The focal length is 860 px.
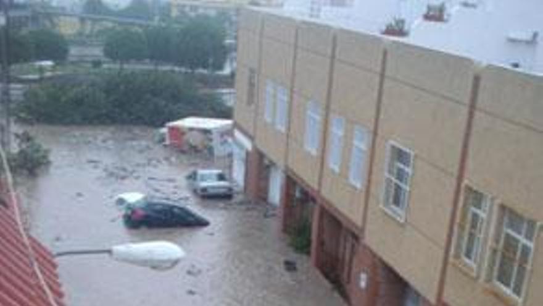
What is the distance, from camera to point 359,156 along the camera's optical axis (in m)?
22.9

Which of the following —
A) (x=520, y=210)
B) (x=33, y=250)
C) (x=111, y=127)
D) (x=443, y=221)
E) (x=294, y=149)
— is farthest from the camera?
(x=111, y=127)

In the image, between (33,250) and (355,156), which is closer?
(33,250)

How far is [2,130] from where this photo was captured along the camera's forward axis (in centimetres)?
3800

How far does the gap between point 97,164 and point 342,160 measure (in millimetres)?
19739

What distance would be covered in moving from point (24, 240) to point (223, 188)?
27.1 metres

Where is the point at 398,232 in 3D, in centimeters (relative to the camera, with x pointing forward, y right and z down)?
(2016, 296, 184)

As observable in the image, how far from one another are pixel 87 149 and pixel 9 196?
35246 millimetres

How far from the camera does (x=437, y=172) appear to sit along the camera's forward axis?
18.2 m

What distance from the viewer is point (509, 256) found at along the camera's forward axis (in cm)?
1568

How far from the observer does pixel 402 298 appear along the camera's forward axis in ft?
71.8

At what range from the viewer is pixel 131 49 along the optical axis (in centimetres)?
6681

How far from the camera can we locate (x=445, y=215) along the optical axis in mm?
17766

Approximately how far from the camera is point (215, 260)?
2759cm

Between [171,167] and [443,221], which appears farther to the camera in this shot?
[171,167]

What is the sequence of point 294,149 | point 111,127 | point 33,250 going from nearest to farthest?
1. point 33,250
2. point 294,149
3. point 111,127

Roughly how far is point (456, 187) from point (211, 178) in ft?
64.9

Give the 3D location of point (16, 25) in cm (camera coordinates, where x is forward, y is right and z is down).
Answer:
(6825, -2018, -1010)

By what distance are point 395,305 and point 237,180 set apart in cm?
1779

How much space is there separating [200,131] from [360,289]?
24368 mm

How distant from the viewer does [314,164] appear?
26594 millimetres

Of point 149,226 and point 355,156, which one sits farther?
point 149,226

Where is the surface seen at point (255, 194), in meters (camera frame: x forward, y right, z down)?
(35.09, -0.67, 1.68)
